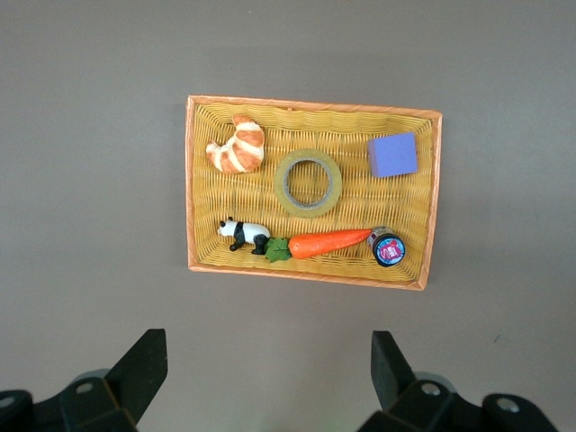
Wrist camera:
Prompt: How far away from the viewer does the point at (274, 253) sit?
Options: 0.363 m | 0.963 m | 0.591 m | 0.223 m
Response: 0.591 m

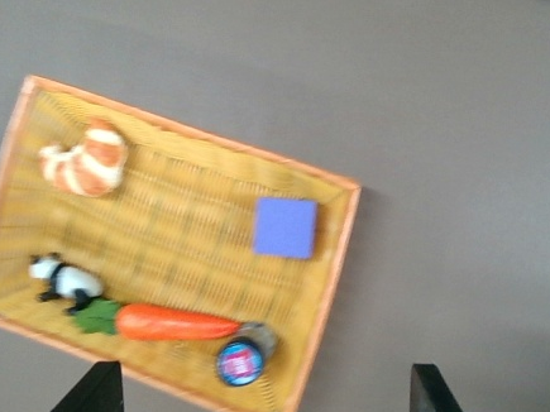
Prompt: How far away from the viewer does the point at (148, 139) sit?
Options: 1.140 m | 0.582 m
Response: 0.582 m

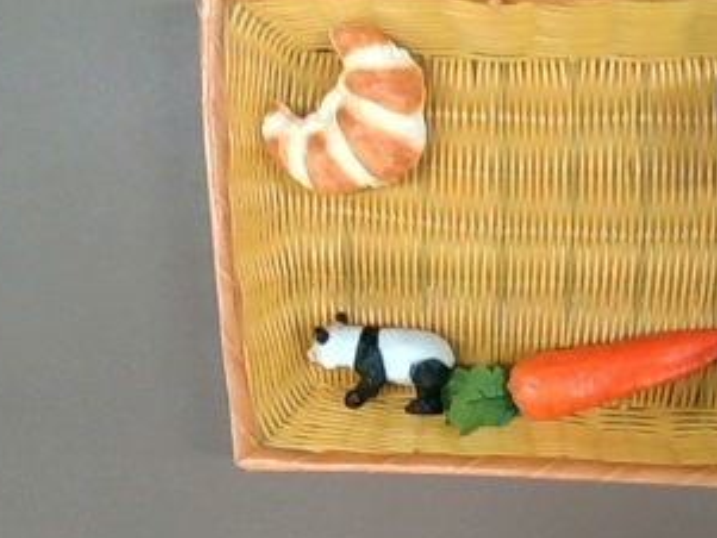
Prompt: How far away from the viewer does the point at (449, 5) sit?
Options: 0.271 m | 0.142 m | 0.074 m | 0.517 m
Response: 0.517 m

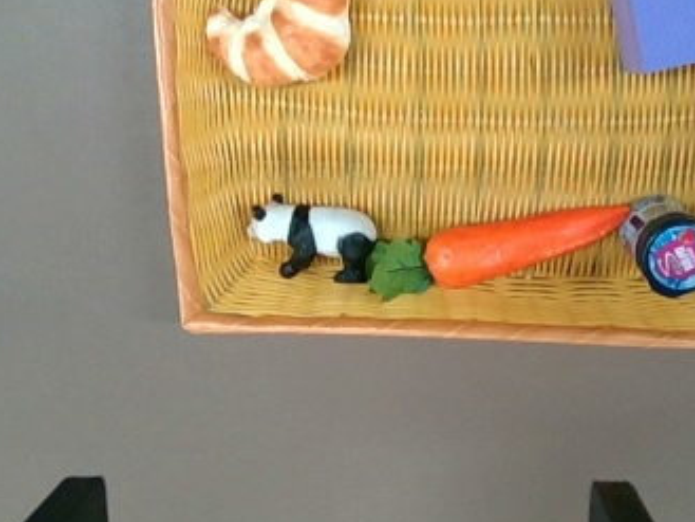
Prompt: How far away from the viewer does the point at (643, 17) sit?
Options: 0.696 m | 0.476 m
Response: 0.476 m

